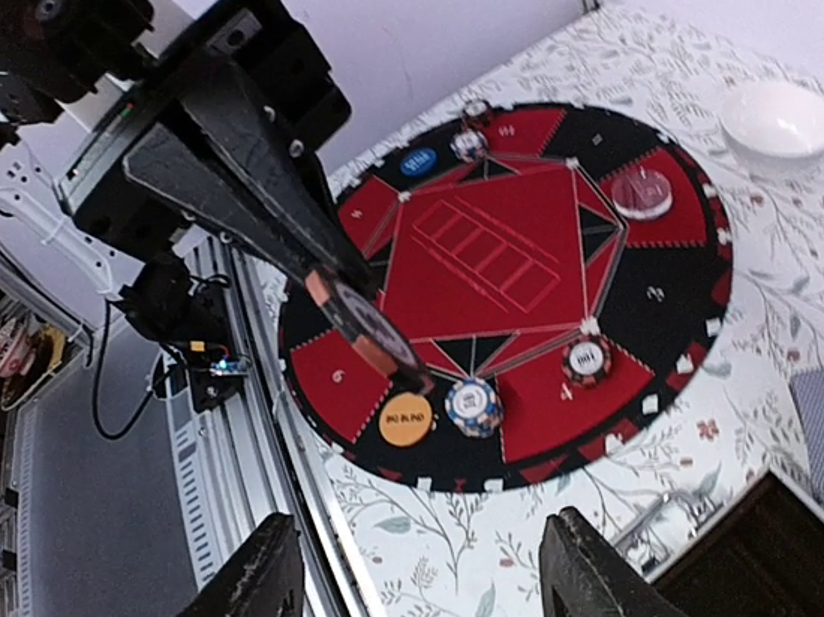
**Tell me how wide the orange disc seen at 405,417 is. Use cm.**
5.0 centimetres

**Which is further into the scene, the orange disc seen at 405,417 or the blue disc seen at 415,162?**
The blue disc

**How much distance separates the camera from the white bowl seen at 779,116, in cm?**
40.3 centimetres

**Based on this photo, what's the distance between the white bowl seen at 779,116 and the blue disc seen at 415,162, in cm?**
43.6 centimetres

